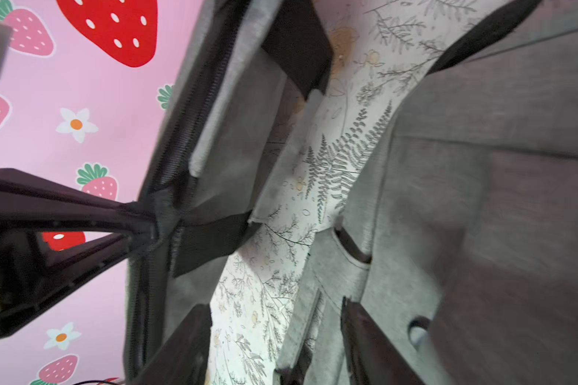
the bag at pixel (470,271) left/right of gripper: right
